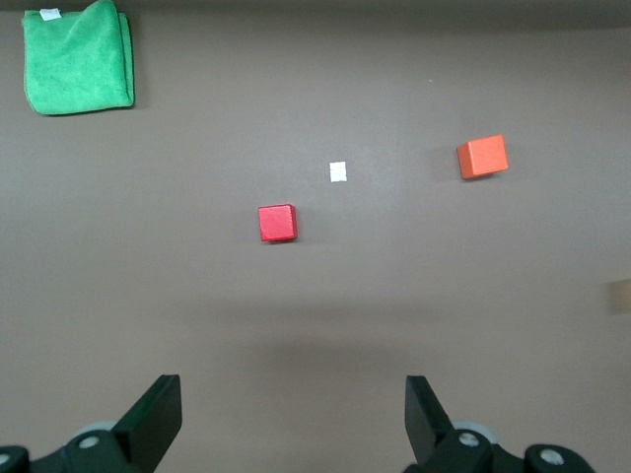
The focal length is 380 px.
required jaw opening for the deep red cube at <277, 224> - 5.4 cm.
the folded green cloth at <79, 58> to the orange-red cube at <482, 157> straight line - 62.0 cm.
